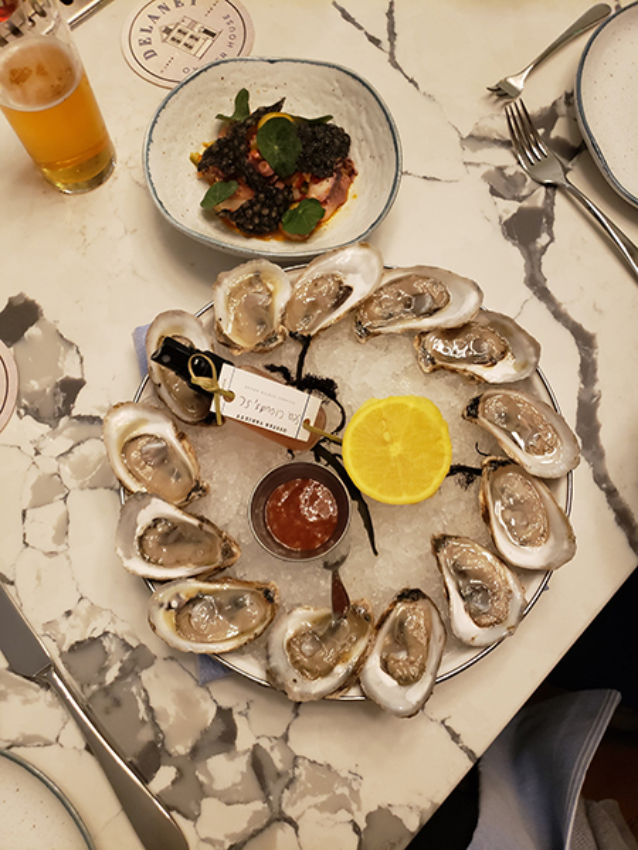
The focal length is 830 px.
* **the oyster platter width estimate (metres):** 0.321
* **the oyster platter observed depth (metres):** 0.561
* **width of the round metal serving tray (metres):** 0.277
* **the ceramic bowl @ (x=299, y=99)_width (metres):** 0.191
* **closer one (the round metal serving tray, the ceramic bowl @ (x=299, y=99)):** round metal serving tray
